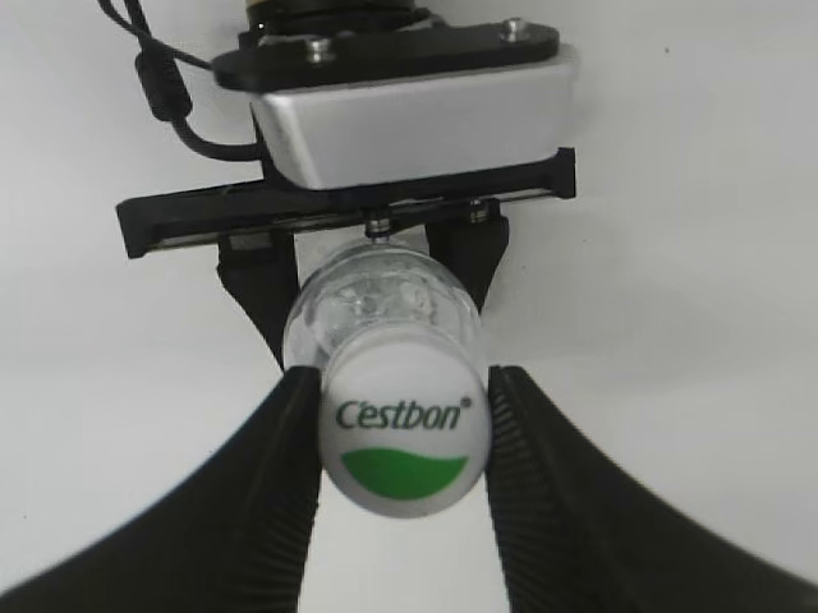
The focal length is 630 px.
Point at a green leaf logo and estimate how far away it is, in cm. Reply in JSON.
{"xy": [399, 475], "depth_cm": 10.4}
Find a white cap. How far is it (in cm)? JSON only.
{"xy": [404, 424], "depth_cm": 10.3}
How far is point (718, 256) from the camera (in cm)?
27.0
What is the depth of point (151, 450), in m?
0.275
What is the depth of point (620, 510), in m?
0.074
